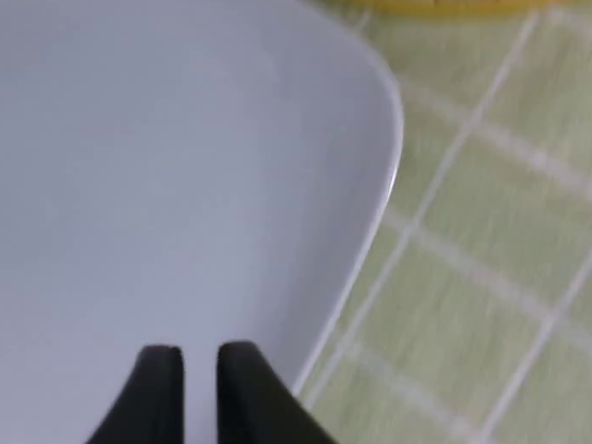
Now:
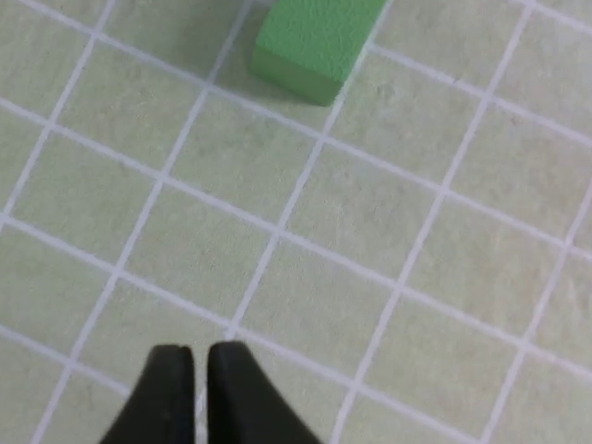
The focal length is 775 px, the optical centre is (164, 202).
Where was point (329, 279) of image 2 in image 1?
out of view
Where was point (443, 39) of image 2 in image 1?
out of view
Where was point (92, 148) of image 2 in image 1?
out of view
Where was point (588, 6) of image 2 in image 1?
out of view
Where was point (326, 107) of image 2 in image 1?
out of view
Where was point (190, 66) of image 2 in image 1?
out of view
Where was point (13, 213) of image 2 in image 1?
out of view
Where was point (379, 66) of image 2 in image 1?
out of view
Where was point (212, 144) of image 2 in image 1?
out of view
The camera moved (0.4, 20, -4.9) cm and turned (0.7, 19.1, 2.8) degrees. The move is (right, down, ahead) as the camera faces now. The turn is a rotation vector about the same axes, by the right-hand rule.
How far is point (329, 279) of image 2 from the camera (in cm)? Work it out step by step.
In image 1: out of view, so can't triangulate
Depth ≈ 29.0 cm
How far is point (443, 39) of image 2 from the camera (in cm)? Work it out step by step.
In image 1: out of view, so can't triangulate
Depth ≈ 29.7 cm
